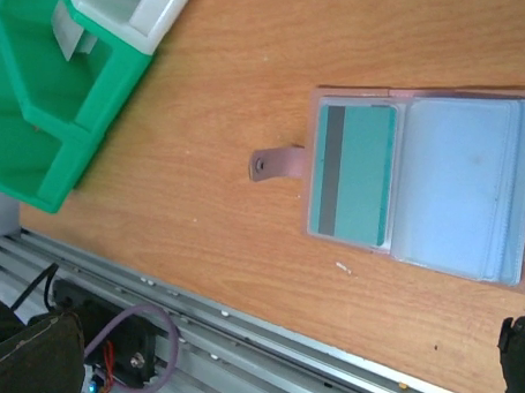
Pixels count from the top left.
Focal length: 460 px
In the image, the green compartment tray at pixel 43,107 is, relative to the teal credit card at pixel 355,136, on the left.
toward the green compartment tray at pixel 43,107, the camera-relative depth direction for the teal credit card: farther
